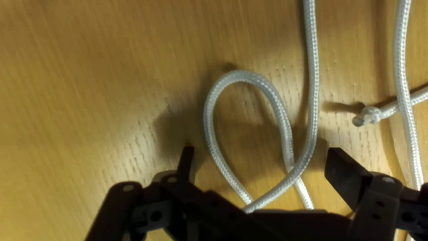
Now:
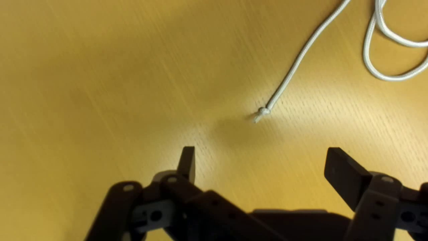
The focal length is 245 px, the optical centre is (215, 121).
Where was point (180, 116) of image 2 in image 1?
hidden
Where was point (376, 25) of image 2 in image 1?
out of view
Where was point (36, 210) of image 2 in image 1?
out of view
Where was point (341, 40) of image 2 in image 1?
out of view
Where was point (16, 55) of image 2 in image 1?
out of view
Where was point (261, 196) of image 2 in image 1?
out of view
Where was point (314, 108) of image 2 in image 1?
out of view
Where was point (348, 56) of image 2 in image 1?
out of view
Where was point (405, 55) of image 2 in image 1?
out of view
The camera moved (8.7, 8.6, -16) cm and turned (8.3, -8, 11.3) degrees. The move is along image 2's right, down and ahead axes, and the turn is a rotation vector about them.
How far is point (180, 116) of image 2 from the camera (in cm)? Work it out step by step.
In image 1: hidden, so can't triangulate
Estimated depth ~ 32.1 cm
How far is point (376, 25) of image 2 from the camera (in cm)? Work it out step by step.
In image 1: out of view, so can't triangulate
Estimated depth ~ 29.5 cm
